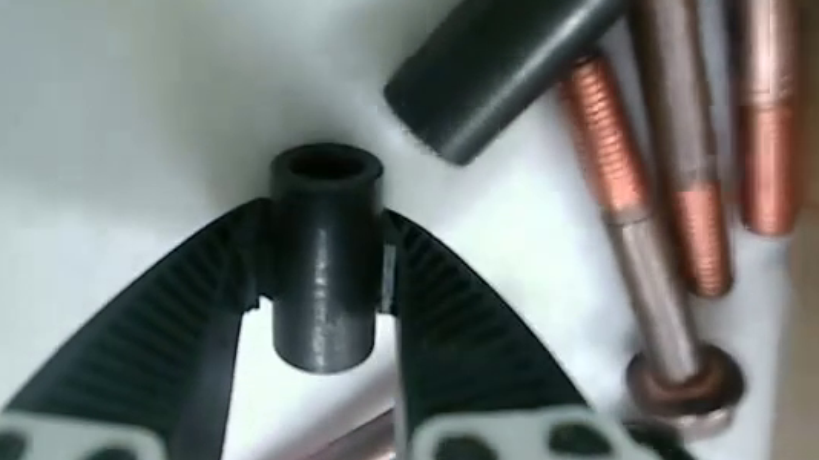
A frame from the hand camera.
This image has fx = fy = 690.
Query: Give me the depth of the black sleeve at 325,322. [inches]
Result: 4.5 inches from the camera.
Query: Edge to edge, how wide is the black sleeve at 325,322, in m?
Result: 0.020 metres or so.
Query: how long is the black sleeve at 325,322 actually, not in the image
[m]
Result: Somewhere around 0.039 metres.
